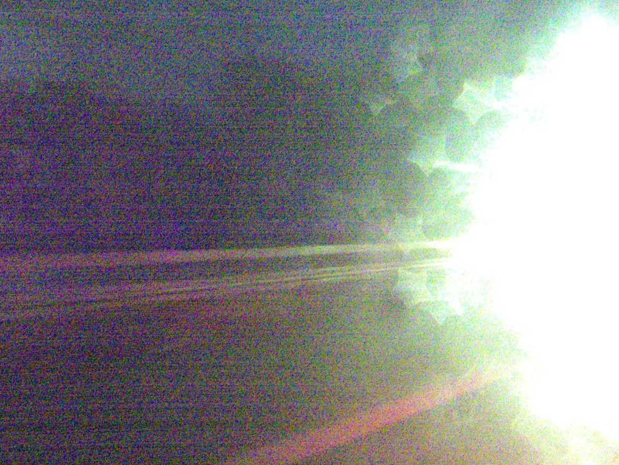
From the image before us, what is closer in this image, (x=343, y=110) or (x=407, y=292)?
(x=407, y=292)

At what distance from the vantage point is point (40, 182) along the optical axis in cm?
1445

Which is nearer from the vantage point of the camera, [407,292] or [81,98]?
[407,292]

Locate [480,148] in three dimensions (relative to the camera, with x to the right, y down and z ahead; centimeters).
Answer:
(945, -452, 3099)

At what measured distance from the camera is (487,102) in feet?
99.0

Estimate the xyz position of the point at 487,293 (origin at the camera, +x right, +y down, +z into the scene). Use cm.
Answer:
(394, 130, 1251)

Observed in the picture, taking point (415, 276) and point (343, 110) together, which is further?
point (343, 110)

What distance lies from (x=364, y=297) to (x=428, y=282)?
2.53 m

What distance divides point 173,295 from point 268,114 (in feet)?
190

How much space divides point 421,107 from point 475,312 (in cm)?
6814

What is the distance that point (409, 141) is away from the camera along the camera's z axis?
2981 inches

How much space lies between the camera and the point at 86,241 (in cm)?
1452

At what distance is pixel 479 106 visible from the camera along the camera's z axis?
104ft

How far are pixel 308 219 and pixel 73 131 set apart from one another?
969 cm

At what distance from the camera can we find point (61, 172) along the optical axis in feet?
44.6

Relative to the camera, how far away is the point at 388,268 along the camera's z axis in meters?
12.0

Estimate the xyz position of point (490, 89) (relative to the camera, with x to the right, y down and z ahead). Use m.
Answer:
(10.29, -7.90, 31.78)

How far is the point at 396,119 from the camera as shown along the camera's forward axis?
7397cm

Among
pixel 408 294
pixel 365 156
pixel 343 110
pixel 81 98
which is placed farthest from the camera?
pixel 365 156

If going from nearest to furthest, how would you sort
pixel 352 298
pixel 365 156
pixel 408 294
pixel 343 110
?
1. pixel 352 298
2. pixel 408 294
3. pixel 343 110
4. pixel 365 156

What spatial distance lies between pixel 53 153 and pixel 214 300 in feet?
27.1

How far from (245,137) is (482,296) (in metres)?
53.1

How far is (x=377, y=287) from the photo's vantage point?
11.2 metres
